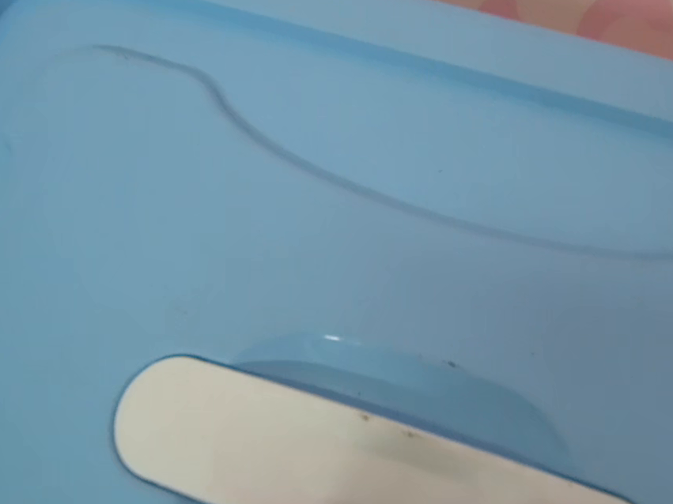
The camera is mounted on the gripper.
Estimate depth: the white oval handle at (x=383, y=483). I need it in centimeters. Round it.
It's 10 centimeters away.

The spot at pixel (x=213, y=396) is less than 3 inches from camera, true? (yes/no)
no

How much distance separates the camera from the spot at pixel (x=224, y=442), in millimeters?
That's 110 millimeters.

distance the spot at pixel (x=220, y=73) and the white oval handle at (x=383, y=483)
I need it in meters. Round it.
0.11 meters

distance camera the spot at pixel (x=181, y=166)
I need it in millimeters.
I'd say 139 millimeters.

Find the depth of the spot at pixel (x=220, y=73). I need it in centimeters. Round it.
The spot at pixel (x=220, y=73) sits about 15 centimeters away.

